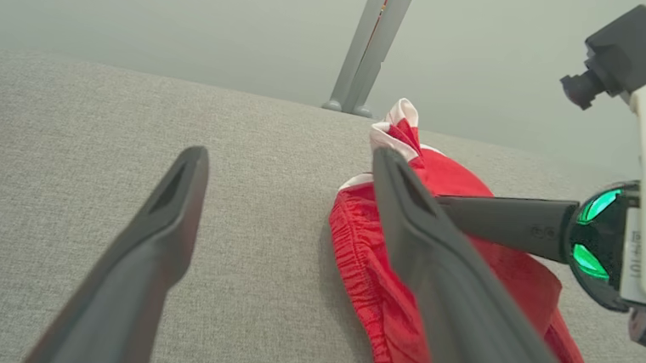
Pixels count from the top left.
- Depth estimate for the spot at [435, 166], please.
(1) 308 mm (2) 40 mm (3) 79 mm (4) 156 mm
- 1
- i need the depth for the spot at [489, 93]
(1) 295 mm (2) 501 mm (3) 1443 mm (4) 850 mm
- 4
- Given the spot at [597, 137] and the spot at [123, 59], return the one closer to the camera.
(1) the spot at [123, 59] (2) the spot at [597, 137]
- 1
- what's the real distance the spot at [123, 59] to the spot at [597, 137]
(1) 2343 mm (2) 1520 mm (3) 987 mm (4) 640 mm
- 3
